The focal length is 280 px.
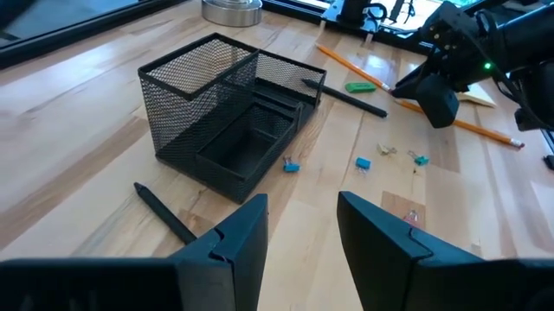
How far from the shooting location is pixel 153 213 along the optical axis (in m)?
0.242

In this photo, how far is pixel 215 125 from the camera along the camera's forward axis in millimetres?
267

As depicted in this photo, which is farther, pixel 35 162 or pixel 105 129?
pixel 105 129

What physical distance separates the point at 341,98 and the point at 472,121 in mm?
212

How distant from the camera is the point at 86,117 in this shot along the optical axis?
315mm

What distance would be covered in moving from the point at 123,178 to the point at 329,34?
20.52 inches

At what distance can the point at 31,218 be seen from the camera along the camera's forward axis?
0.223 m

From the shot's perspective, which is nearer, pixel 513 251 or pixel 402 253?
pixel 402 253

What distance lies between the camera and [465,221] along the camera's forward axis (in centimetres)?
28.6

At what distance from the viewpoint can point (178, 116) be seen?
0.743 ft

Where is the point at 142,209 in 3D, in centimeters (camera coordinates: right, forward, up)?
(-11.9, 24.3, -4.5)

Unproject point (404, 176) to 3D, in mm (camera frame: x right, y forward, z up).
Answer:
(145, 321, -21)

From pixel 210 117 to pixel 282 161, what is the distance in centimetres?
9.7

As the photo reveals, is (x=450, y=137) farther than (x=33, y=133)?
Yes

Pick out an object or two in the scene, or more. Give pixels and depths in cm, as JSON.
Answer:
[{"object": "black pen", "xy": [165, 212], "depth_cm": 23.7}]

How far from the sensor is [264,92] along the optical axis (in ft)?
1.322

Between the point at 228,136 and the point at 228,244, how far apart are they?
0.242 m

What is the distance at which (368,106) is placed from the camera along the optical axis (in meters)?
0.406
